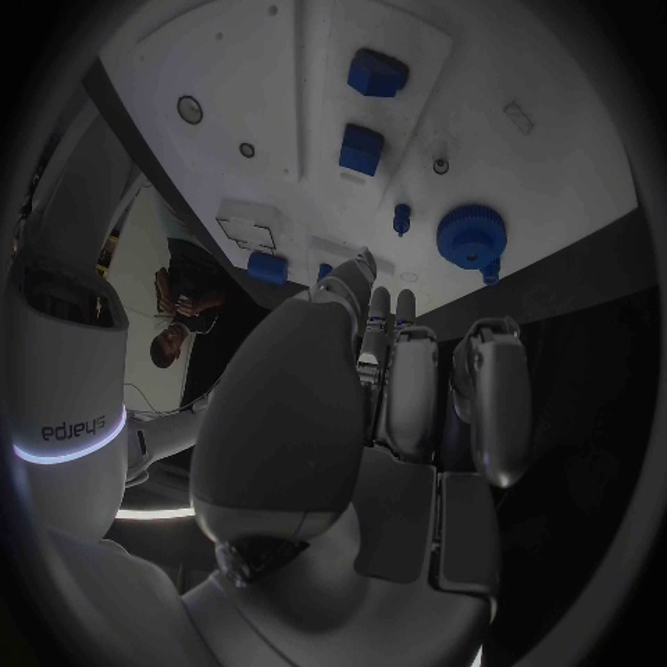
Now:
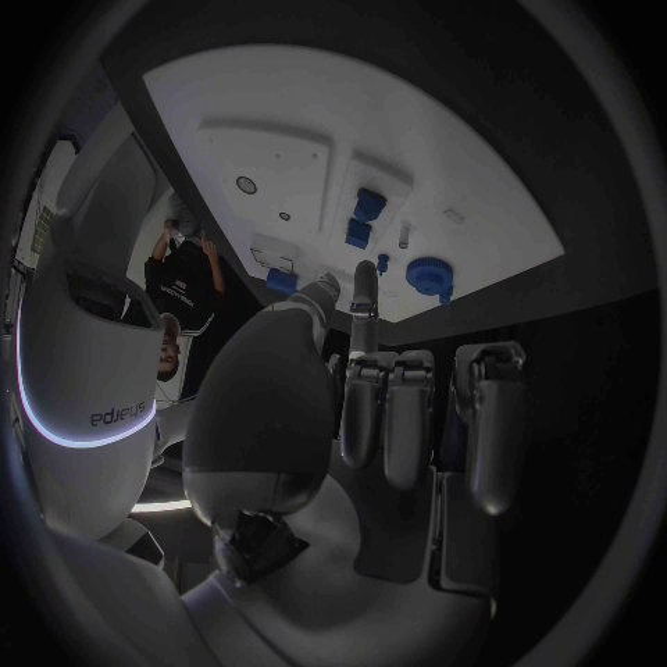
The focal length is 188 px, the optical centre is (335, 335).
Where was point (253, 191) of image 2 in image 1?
[199, 116]
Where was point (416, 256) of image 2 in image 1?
[453, 204]
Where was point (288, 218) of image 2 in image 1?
[252, 153]
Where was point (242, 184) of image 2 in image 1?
[184, 109]
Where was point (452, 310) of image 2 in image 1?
[488, 298]
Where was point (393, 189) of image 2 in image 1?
[418, 47]
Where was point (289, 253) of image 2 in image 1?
[265, 218]
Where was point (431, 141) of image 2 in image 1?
out of view
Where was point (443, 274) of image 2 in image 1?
[496, 231]
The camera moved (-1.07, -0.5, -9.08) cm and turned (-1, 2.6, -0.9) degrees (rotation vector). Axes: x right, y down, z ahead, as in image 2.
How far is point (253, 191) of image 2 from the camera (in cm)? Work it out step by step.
Match in image 1: (199, 116)
Lens distortion: too large to triangulate
Depth ~ 16.0 cm
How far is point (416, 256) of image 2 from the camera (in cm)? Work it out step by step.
Match in image 1: (453, 204)
Lens distortion: too large to triangulate
Depth ~ 20.6 cm
